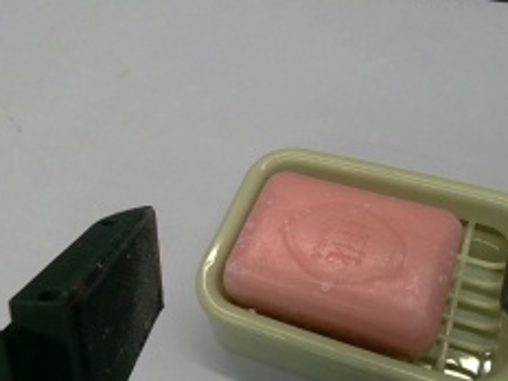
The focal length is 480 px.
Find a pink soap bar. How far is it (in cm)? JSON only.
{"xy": [340, 266], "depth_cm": 16.4}
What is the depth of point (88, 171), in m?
0.260
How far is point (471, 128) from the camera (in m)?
0.249
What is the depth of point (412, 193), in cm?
19.7
